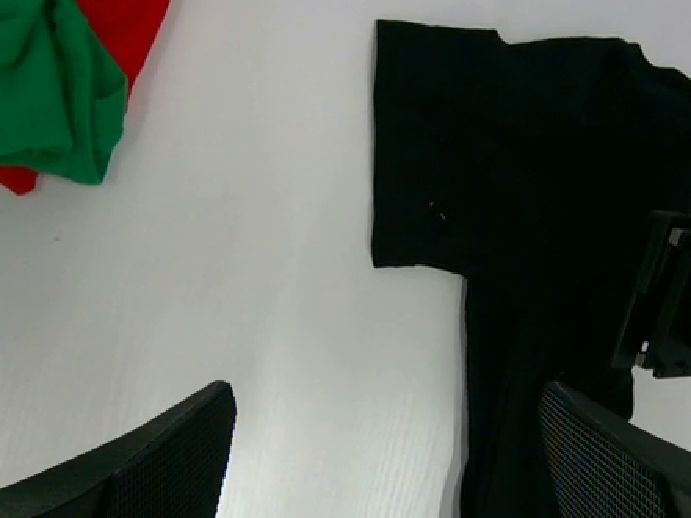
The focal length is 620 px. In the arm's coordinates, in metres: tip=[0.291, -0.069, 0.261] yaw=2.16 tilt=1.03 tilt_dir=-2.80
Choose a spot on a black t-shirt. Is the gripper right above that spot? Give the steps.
Black t-shirt: pixel (528, 158)
Spot straight below the gripper: (239, 394)
Gap right in the picture ≈ 0.200 m
Gap up in the picture ≈ 0.170 m
Picture right, in the arm's axes = (cos(yaw), sin(yaw)) = (cos(2.16), sin(2.16)) = (-0.556, 0.831)
Picture up, in the arm's axes = (-sin(yaw), cos(yaw)) = (-0.831, -0.556)
Move = gap right * picture right + gap up * picture up = 0.200 * (-0.556, 0.831) + 0.170 * (-0.831, -0.556) = (-0.252, 0.072) m
Goal = tip + move = (0.291, -0.069) + (-0.252, 0.072) = (0.039, 0.003) m
Length of the move = sqrt((-0.252)^2 + 0.072^2) = 0.262 m
Lined up (within 0.02 m)? 0.262 >= 0.02, so no
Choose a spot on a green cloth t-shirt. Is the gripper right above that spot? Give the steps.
Green cloth t-shirt: pixel (7, 75)
Spot straight below the gripper: (239, 394)
Gap right in the picture ≈ -0.121 m
Gap up in the picture ≈ 0.153 m
Picture right, in the arm's axes = (cos(yaw), sin(yaw)) = (cos(2.16), sin(2.16)) = (-0.556, 0.831)
Picture up, in the arm's axes = (-sin(yaw), cos(yaw)) = (-0.831, -0.556)
Move = gap right * picture right + gap up * picture up = -0.121 * (-0.556, 0.831) + 0.153 * (-0.831, -0.556) = (-0.060, -0.186) m
Goal = tip + move = (0.291, -0.069) + (-0.060, -0.186) = (0.231, -0.255) m
Length of the move = sqrt((-0.060)^2 + (-0.186)^2) = 0.195 m
Lined up (within 0.02 m)? 0.195 >= 0.02, so no
